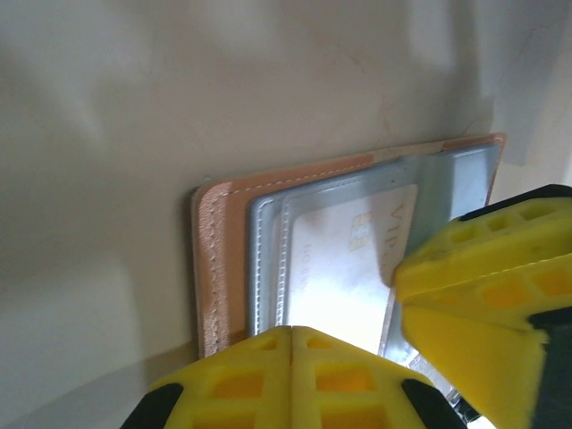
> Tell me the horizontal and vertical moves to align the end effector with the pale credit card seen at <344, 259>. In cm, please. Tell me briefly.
Go 1.6 cm to the right and 1.4 cm up.
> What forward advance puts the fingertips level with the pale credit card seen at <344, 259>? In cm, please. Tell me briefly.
Approximately 2.0 cm.
